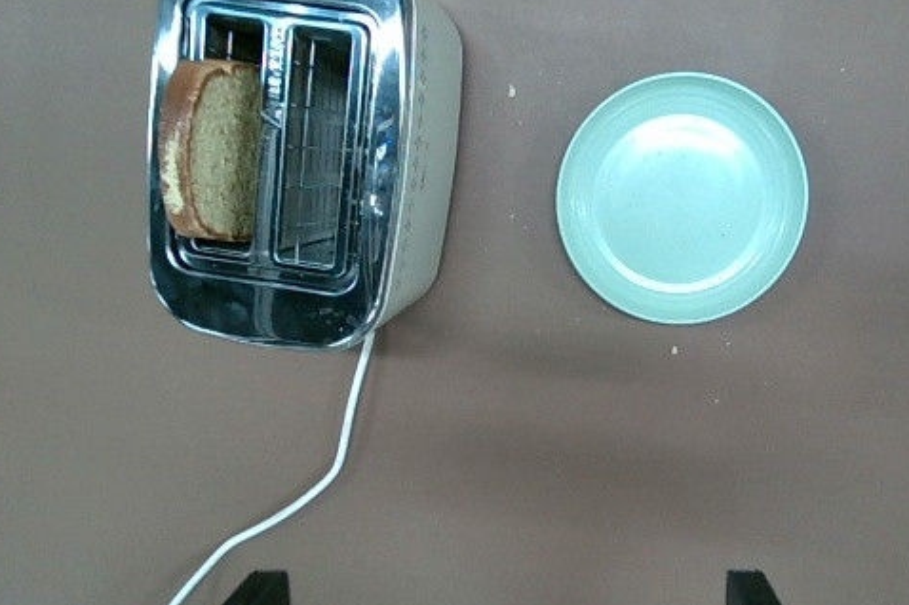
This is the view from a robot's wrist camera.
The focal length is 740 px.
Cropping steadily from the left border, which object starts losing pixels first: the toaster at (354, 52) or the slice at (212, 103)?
the slice

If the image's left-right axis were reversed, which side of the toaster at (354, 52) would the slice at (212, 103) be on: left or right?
right

